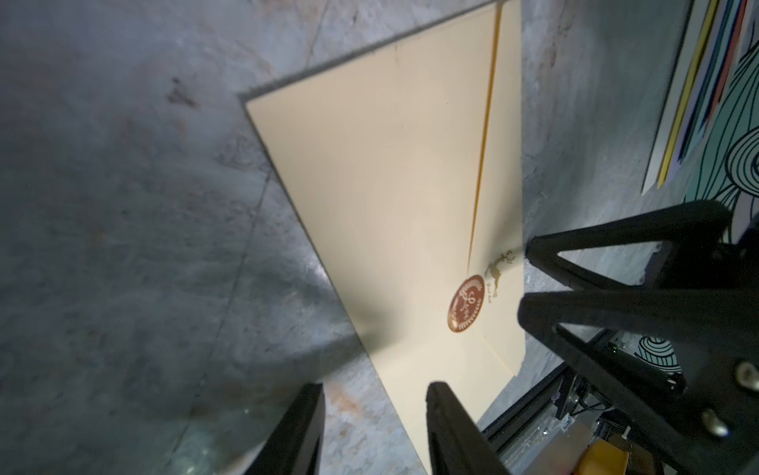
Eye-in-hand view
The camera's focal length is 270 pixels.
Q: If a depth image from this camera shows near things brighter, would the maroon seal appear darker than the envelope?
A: yes
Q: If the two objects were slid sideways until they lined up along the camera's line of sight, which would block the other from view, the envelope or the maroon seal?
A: the envelope
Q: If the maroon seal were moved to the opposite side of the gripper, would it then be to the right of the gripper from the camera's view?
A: no
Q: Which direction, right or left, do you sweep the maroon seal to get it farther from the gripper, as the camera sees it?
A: right
